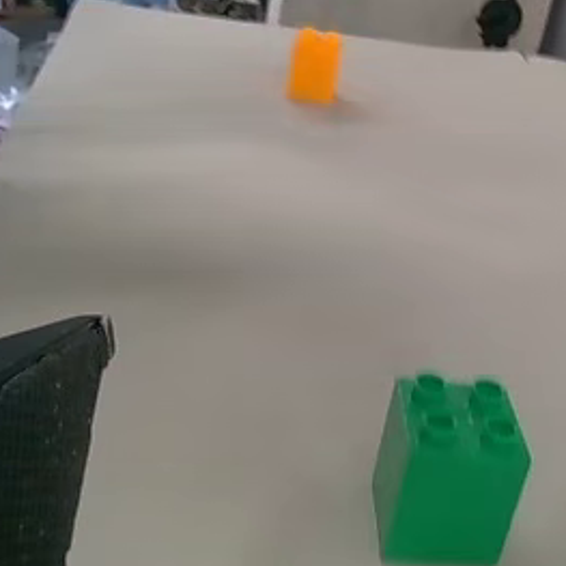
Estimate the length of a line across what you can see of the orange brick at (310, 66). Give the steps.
Physical size ≈ 3.6 cm
Edge pixels: (288, 64), (342, 69)
Apparent size = √((342 - 288)² + (69 - 64)²) = 54 px
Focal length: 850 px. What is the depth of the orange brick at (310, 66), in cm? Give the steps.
Depth = focal length × physical size / apparent size = 850 × 3.6 / 54 = 56.7 cm
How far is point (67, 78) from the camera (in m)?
0.53
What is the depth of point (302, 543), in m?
0.22
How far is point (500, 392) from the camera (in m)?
0.23
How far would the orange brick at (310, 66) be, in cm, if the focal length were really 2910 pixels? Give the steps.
Depth = focal length × physical size / apparent size = 2910 × 3.6 / 54 = 194.0 cm
